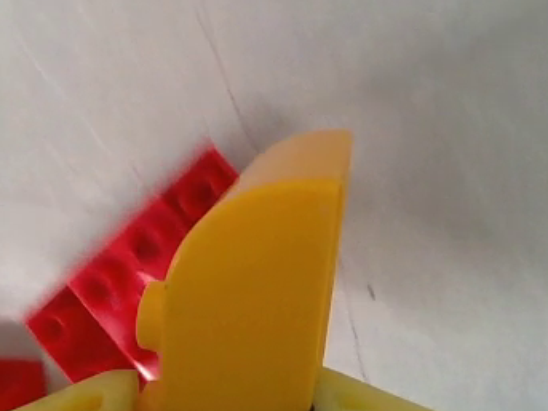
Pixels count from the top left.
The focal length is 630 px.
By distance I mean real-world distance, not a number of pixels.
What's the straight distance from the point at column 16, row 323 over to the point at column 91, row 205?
around 0.041 metres
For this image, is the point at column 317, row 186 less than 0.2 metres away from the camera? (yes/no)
yes
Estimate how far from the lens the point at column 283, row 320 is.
around 0.076 metres
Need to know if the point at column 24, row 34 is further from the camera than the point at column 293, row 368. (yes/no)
yes
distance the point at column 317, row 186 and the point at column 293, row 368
around 0.023 metres
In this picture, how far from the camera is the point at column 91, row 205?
around 0.158 metres
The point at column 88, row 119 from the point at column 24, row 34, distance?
around 0.028 metres
